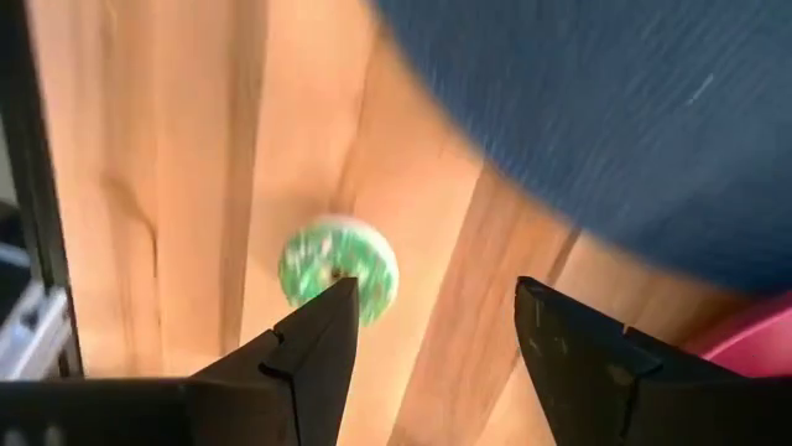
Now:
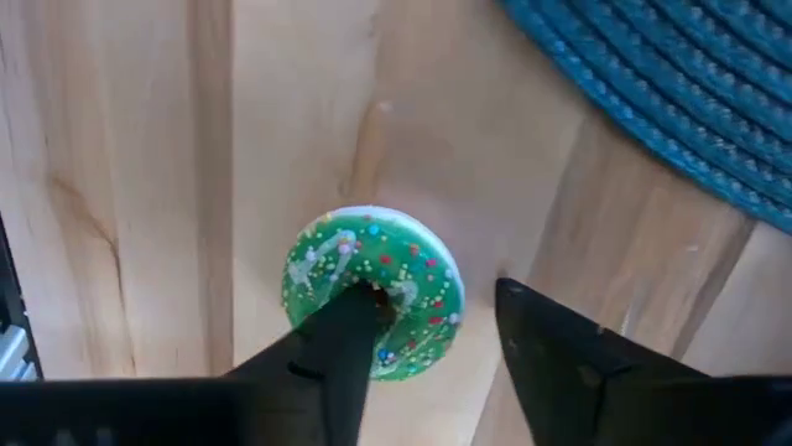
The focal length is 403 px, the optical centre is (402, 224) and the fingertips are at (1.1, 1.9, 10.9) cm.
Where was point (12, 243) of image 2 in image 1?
[65, 225]
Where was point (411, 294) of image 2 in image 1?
[365, 276]
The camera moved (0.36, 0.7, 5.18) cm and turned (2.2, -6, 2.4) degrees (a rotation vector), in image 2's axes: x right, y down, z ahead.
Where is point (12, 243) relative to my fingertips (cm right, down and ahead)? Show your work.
In image 1: (65, 225)
Lens distortion: small
Corrected for the turn = (65, 225) rotated by (-2.2, 6, -2.4) degrees = (131, 252)
Shift in x = 131 - 12 = 119 px
Pixels from centre = 131 - 402 = -271 px
Depth = (focal length · move right - pixels from centre · move ahead) / shift = (403 · 0.36 - (-271) · 5.18) / 119 = (145.08 - (-1403.78)) / 119 = 1548.86 / 119 = 13.0 cm
Right of the camera = (x - centre x) · depth / focal length = (12 - 402) · 13.0 / 403 = -12.6 cm
Down from the camera = (y - centre y) · depth / focal length = (243 - 224) · 13.0 / 403 = 0.6 cm
From the fingertips = (right, down, depth) - fingertips = (-12.6, 0.6, 13.0) - (1.1, 1.9, 10.9) = (-13.7, -1.3, 2.1) cm
Would closing now pinch that exact spot? no
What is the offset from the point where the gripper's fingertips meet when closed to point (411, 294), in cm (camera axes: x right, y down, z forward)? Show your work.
In image 1: (365, 276)
Lens distortion: small
Corrected for the turn = (365, 276) rotated by (-2.2, 6, -2.4) degrees = (410, 292)
Shift in y = 292 - 294 = -2 px, too small to triangulate
Depth ≈ 9.3 cm
Right of the camera = (x - centre x) · depth / focal length = (411 - 402) · 9.3 / 403 = 0.2 cm
Down from the camera = (y - centre y) · depth / focal length = (294 - 224) · 9.3 / 403 = 1.6 cm
From the fingertips = (right, down, depth) - fingertips = (0.2, 1.6, 9.3) - (1.1, 1.9, 10.9) = (-0.9, -0.3, -1.6) cm
Would closing now pinch that exact spot? yes
